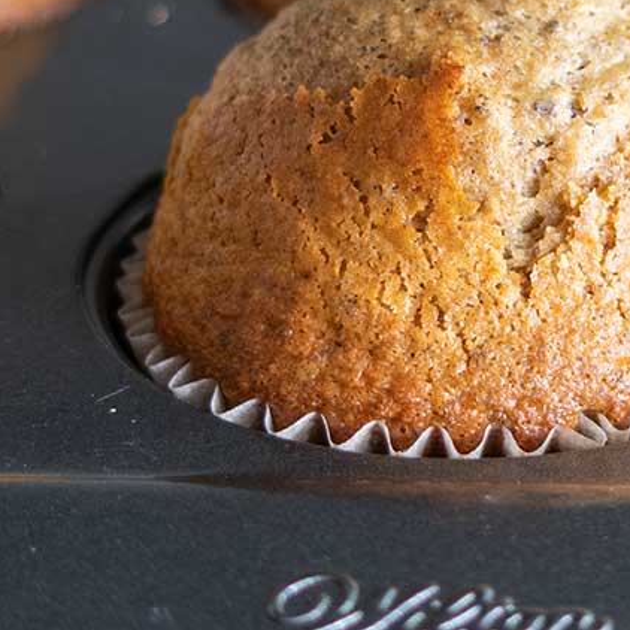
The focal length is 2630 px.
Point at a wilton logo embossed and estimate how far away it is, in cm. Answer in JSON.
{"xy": [429, 614], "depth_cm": 23.6}
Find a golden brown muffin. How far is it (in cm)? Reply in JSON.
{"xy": [468, 193], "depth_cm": 26.3}
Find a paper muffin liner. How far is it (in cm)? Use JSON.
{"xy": [493, 439], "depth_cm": 26.1}
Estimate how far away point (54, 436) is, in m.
0.260
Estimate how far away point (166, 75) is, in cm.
34.4
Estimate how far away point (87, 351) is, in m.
0.275
